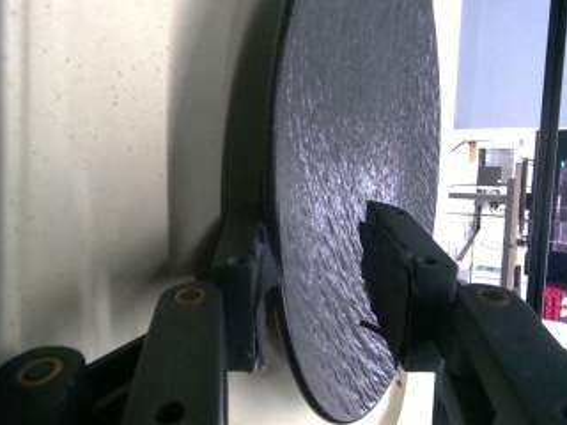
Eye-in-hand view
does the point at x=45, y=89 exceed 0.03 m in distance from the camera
Yes.

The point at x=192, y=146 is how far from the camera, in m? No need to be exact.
Approximately 0.10 m.

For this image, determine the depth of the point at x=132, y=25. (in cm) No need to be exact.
Approximately 8 cm.

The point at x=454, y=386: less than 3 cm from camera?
No.

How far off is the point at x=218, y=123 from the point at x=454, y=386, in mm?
Approximately 83 mm.

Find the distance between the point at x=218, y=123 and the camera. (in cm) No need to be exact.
Approximately 11 cm.

